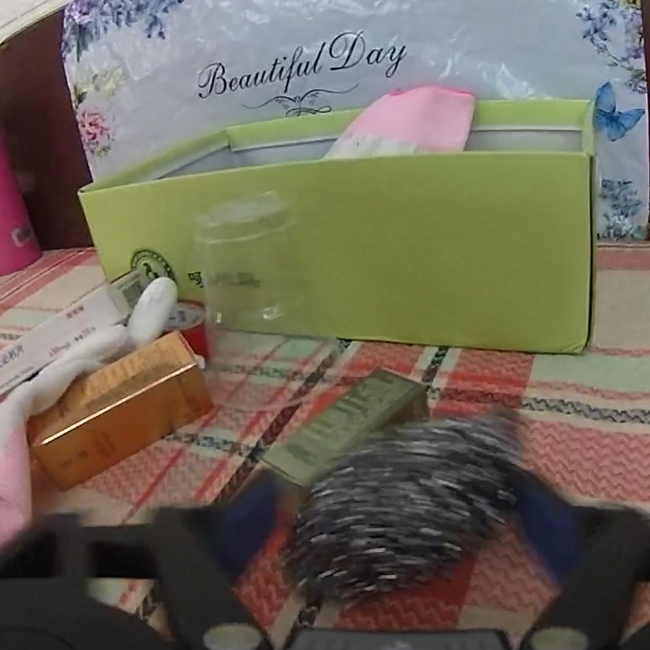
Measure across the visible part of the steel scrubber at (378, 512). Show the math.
Physical span ≈ 5.9 cm
Edge pixels: (287, 540), (523, 470)
Span in pixels = √((523 - 287)² + (540 - 470)²) = 246 px
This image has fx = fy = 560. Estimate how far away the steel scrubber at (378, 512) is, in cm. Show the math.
Depth = focal length × physical span / span in pixels = 560 × 5.9 / 246 = 13.4 cm
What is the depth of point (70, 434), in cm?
19.3
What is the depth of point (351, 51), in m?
0.34
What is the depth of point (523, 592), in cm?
14.4
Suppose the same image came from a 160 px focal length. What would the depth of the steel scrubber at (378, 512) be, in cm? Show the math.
Depth = focal length × physical span / span in pixels = 160 × 5.9 / 246 = 3.8 cm
